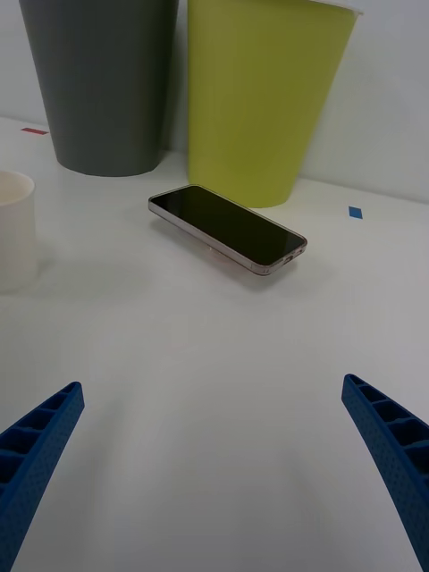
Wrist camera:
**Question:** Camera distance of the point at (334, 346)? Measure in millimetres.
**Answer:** 294 mm.

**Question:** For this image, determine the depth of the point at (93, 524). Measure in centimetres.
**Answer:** 17.3 cm.

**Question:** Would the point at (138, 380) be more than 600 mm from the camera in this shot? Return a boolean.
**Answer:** False

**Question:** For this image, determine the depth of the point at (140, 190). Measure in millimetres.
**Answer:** 483 mm.

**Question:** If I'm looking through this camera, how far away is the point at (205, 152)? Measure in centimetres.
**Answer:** 45.2 cm.

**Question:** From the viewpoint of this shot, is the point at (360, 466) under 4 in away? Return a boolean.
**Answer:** False

